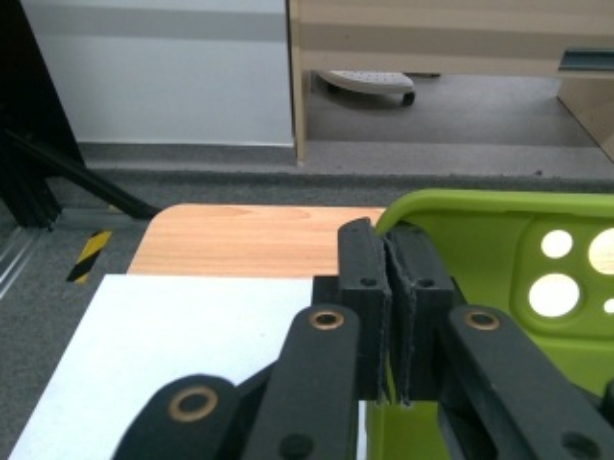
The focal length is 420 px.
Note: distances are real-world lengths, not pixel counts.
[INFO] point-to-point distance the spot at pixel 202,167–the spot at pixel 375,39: 71 cm
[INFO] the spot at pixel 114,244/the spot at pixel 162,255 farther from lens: The spot at pixel 114,244
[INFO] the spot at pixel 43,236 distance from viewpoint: 128 cm
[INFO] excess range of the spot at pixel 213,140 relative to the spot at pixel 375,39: 23 cm
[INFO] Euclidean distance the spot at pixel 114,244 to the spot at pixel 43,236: 22 cm
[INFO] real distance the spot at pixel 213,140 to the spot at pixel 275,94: 28 cm
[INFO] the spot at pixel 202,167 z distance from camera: 146 cm
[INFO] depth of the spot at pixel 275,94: 129 cm
